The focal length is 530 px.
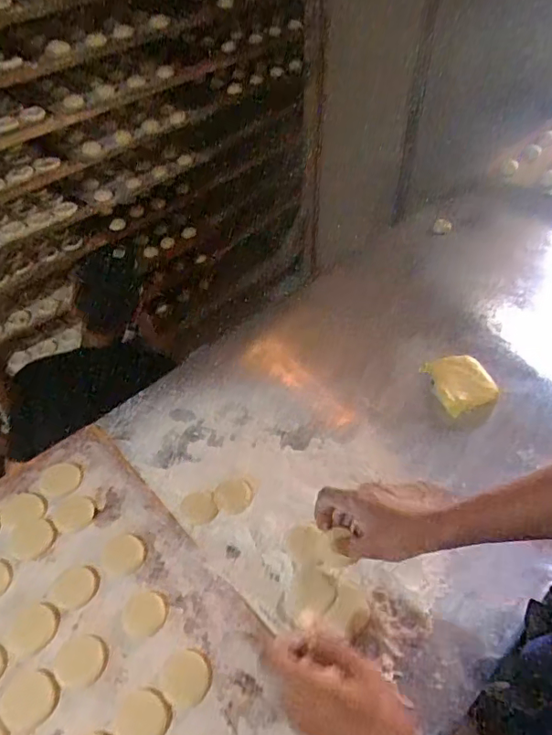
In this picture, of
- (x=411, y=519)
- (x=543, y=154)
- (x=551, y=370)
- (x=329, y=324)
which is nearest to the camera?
(x=411, y=519)

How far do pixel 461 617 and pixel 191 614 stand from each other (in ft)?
1.05

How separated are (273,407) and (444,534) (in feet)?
1.16

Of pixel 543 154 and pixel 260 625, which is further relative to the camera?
pixel 543 154

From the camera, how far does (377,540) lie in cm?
60.4

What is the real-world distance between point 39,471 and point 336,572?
0.45m

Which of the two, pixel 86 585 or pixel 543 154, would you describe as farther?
pixel 543 154

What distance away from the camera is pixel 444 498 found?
2.456 ft

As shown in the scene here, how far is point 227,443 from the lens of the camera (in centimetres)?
80.5

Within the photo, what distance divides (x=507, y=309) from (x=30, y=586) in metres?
0.93

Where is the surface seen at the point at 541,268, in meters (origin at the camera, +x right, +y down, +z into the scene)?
(0.538, -0.201, 1.091)

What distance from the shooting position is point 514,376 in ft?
3.00

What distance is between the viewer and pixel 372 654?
59.9cm

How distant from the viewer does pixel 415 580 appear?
65.9 cm

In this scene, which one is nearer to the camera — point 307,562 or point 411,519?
point 411,519

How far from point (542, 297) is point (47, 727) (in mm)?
1053

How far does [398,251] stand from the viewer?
3.602 ft

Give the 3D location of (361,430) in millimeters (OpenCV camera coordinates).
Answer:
(132, 98, 818)

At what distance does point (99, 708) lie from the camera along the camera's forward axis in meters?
0.56

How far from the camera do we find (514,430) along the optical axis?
837 millimetres

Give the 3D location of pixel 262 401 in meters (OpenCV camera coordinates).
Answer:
(-0.023, 0.057, 0.868)

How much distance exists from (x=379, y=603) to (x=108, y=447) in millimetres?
441

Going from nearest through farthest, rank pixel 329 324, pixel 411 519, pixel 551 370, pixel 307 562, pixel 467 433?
pixel 411 519 → pixel 307 562 → pixel 467 433 → pixel 551 370 → pixel 329 324
